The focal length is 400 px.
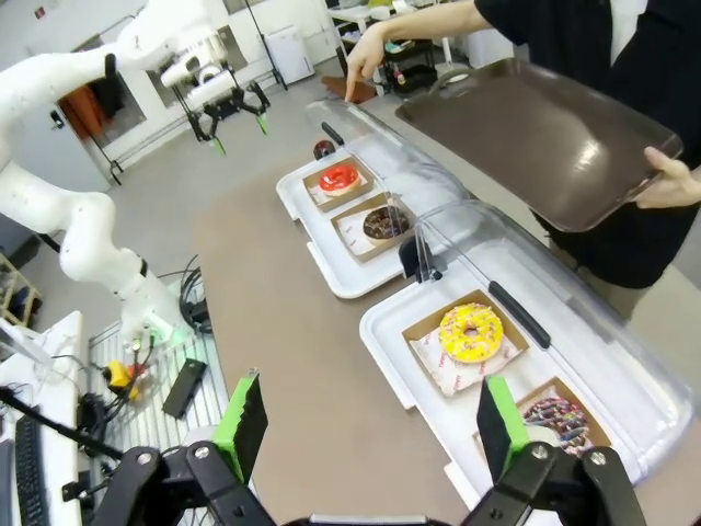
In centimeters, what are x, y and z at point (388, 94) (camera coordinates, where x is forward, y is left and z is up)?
(307.8, -30.8, 147.9)

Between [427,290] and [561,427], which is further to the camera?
[427,290]

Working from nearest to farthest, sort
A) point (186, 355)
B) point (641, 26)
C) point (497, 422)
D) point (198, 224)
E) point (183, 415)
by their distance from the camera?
1. point (497, 422)
2. point (641, 26)
3. point (183, 415)
4. point (186, 355)
5. point (198, 224)

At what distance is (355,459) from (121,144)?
4.235 m

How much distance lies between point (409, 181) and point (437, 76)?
2.802 m

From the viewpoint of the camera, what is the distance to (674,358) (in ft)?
3.818

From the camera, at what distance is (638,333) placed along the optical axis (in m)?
0.474

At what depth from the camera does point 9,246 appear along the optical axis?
3399mm

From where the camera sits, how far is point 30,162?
9.199 ft

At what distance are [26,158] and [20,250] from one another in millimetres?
1363

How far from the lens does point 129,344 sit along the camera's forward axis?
2.965ft

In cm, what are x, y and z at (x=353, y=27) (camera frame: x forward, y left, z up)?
(304.4, -1.8, 215.1)

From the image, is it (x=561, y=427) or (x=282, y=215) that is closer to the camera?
(x=561, y=427)

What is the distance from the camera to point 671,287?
134.7cm

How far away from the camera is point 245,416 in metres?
0.117

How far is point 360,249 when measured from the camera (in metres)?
0.760

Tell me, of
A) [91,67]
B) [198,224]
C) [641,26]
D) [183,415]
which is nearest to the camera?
[641,26]

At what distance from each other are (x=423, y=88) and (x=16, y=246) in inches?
183.98

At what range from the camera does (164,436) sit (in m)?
0.785

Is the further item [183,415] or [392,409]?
[183,415]

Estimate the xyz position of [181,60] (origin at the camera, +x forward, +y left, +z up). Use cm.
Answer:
(55.6, 28.3, 35.3)

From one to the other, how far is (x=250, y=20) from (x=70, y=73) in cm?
360.6

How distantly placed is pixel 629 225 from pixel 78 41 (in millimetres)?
4284
